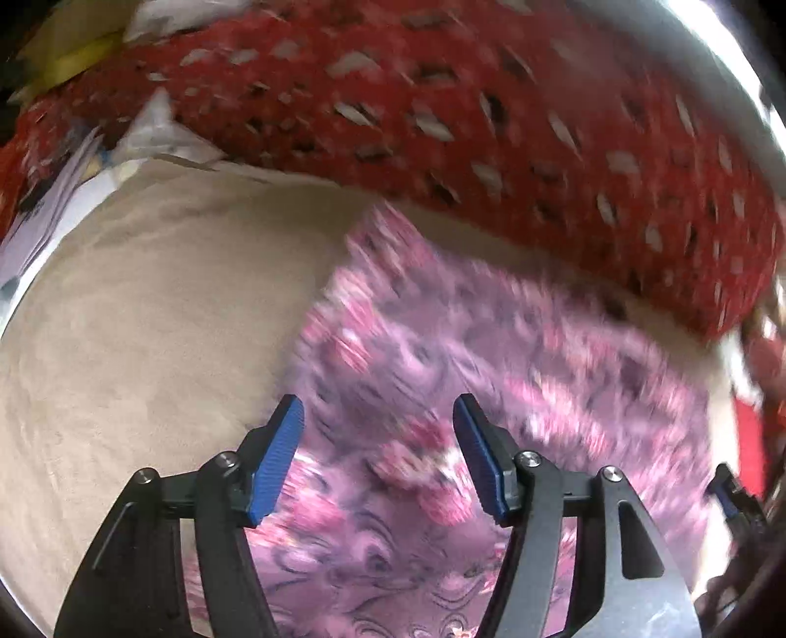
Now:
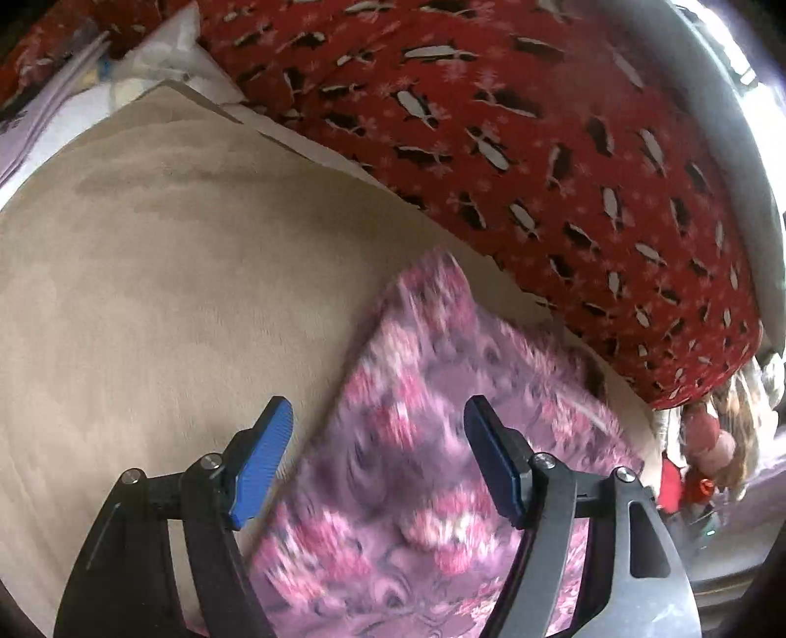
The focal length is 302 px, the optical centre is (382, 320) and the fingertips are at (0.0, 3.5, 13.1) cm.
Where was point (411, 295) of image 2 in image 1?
[360, 247]
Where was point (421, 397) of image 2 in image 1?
[374, 324]
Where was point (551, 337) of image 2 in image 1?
[544, 271]
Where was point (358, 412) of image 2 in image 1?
[313, 345]
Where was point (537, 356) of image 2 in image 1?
[526, 284]
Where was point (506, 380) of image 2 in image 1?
[486, 312]
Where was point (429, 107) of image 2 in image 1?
[365, 109]
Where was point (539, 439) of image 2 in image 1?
[548, 369]
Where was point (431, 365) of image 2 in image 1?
[390, 302]
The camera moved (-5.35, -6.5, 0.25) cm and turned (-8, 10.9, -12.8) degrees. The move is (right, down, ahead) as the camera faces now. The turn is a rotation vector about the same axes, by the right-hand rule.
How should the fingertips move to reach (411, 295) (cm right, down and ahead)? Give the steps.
Match in image 1: (360, 247)
Lens distortion: small
Corrected for the turn = (360, 247) rotated by (8, -10.9, 12.8) degrees = (322, 188)
Parallax in y = 188 − 295 = -107 px
Pixels from centre = 188 − 320 = -132 px
Depth = (focal length × move down − pixels from centre × move ahead) ÷ parallax = (302 × (-6.5) − (-132) × 0.25) ÷ (-107) = (-1963 − (-33)) ÷ (-107) = -1930 ÷ (-107) = 18.0 cm
Right of the camera = (x − centre x) × depth ÷ focal length = (411 − 382) × 18.0 ÷ 302 = 1.7 cm
Down from the camera = (y − centre y) × depth ÷ focal length = (295 − 320) × 18.0 ÷ 302 = -1.5 cm
From the fingertips = (right, down, depth) − fingertips = (1.7, -1.5, 18.0) − (0.0, 3.5, 13.1) = (1.7, -5.0, 4.9) cm
Is that point where the fingertips would close? no
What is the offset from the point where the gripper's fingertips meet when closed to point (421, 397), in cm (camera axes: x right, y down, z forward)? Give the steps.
Match in image 1: (374, 324)
Lens distortion: small
Corrected for the turn = (374, 324) rotated by (8, -10.9, 12.8) degrees = (320, 273)
Parallax in y = 273 − 397 = -124 px
Pixels from centre = 273 − 320 = -47 px
Depth = (focal length × move down − pixels from centre × move ahead) ÷ parallax = (302 × (-6.5) − (-47) × 0.25) ÷ (-124) = (-1963 − (-11.75)) ÷ (-124) = -1951.25 ÷ (-124) = 15.7 cm
Right of the camera = (x − centre x) × depth ÷ focal length = (421 − 382) × 15.7 ÷ 302 = 2.0 cm
Down from the camera = (y − centre y) × depth ÷ focal length = (397 − 320) × 15.7 ÷ 302 = 4.0 cm
From the fingertips = (right, down, depth) − fingertips = (2.0, 4.0, 15.7) − (0.0, 3.5, 13.1) = (2.0, 0.5, 2.6) cm
Is that point where the fingertips would close? no
